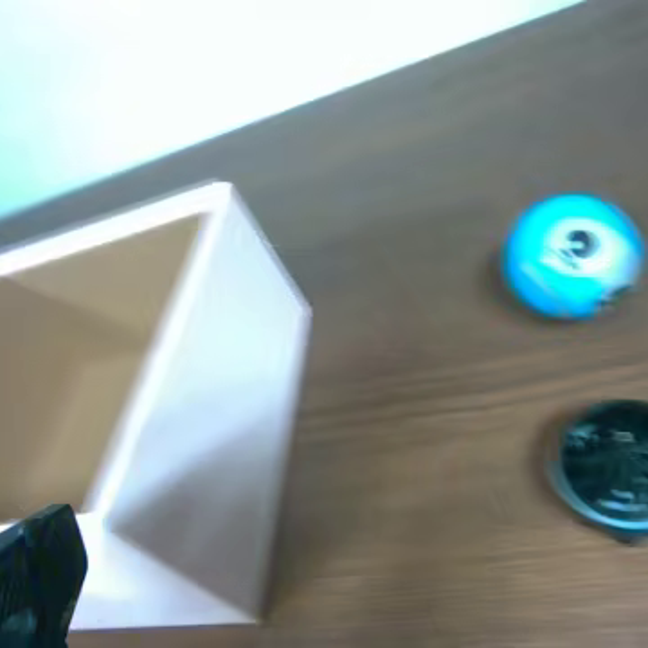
**Question:** Assuming grippers parked at each side edge of the image and the closer one picks things up, will the left gripper pick up the black round disc toy at pixel (629, 461)?
**Answer:** no

**Question:** Viewing this photo on a small screen that starts at the top and scrolls down, which of the blue toy at pixel (573, 252) or the black round disc toy at pixel (629, 461) comes into view first?
**Answer:** the blue toy

**Question:** After mirroring the image left-to-right, which would appear higher, the blue toy at pixel (573, 252) or the black round disc toy at pixel (629, 461)?
**Answer:** the blue toy

